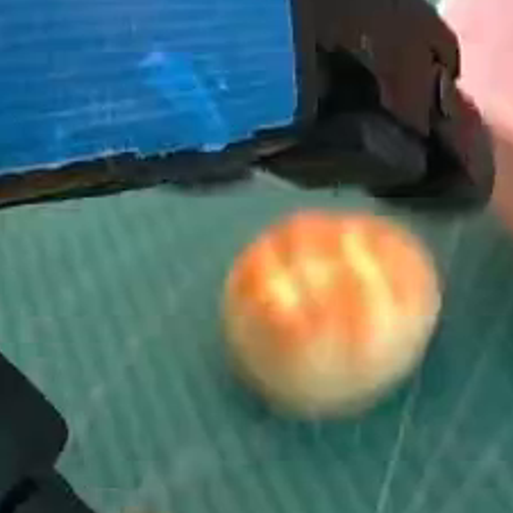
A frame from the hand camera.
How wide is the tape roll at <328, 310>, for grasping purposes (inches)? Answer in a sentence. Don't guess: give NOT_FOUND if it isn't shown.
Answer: NOT_FOUND
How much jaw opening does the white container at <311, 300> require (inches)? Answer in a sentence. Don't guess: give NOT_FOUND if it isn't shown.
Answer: NOT_FOUND
